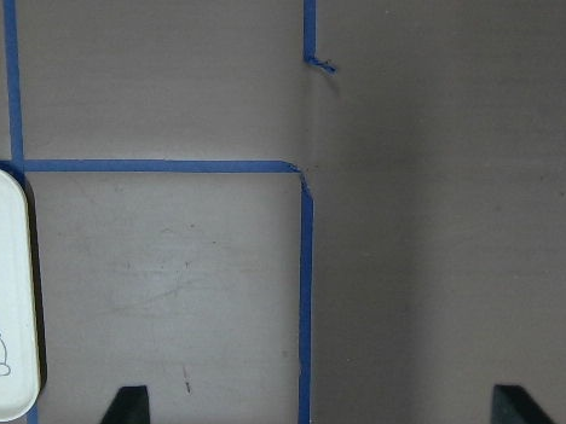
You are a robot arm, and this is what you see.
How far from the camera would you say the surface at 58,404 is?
49.8 cm

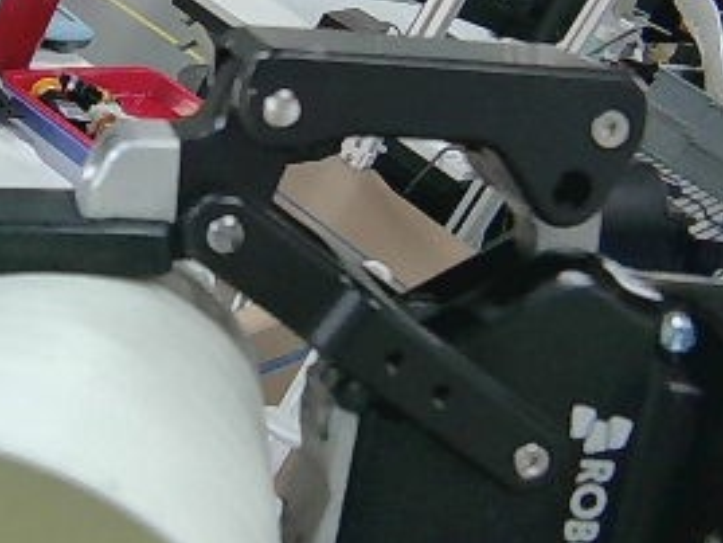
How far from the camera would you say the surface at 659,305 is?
20.2 cm

